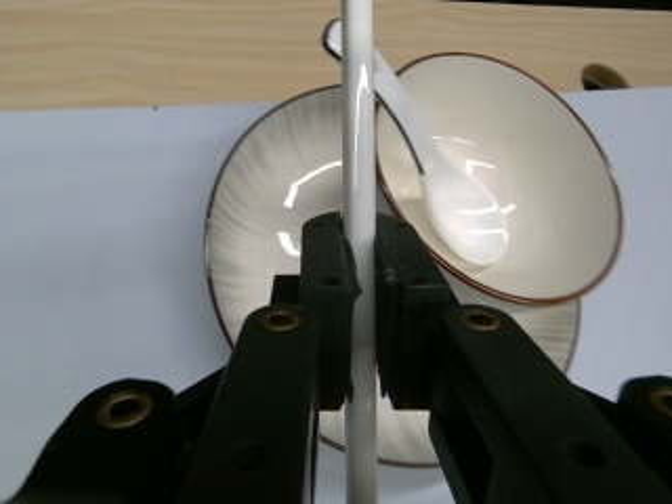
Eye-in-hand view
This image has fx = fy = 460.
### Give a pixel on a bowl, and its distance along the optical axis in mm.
(x=530, y=177), 215mm

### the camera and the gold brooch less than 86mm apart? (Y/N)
gold brooch not found

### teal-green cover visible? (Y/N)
N

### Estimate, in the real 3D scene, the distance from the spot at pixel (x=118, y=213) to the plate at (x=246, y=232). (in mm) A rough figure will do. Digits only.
61

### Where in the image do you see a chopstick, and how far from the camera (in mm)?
(x=358, y=127), 96mm

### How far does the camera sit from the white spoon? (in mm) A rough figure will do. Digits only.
208

